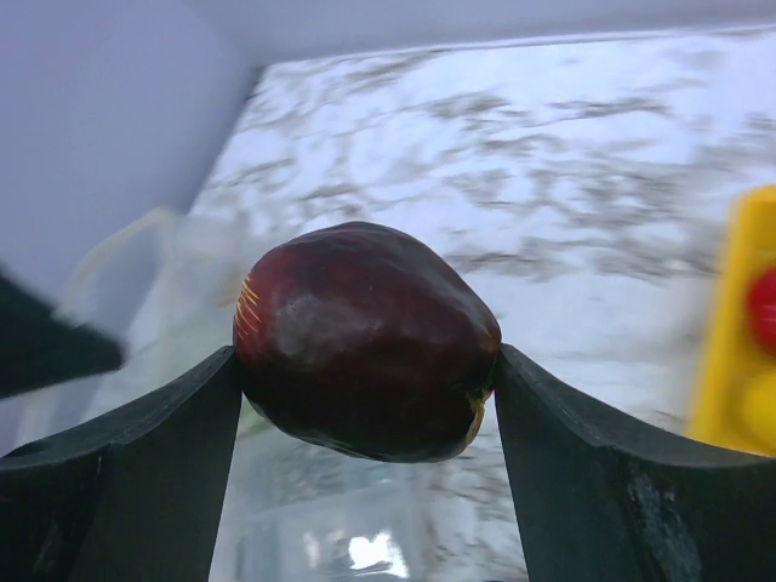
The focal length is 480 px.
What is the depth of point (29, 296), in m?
0.268
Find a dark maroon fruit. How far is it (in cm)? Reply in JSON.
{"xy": [365, 341], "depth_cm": 11.8}
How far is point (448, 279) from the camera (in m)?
0.135
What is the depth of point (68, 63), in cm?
59.5
